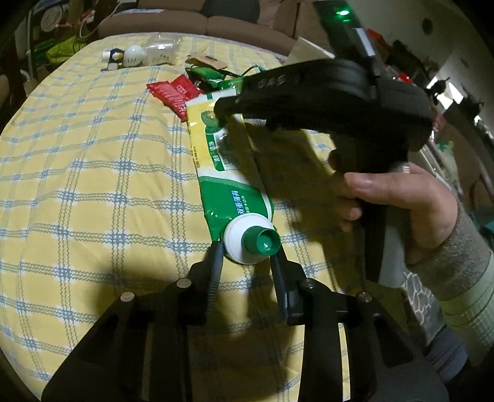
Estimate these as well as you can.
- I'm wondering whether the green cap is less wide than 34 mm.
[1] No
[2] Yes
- 2
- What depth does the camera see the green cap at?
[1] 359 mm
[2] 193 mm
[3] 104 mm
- 3
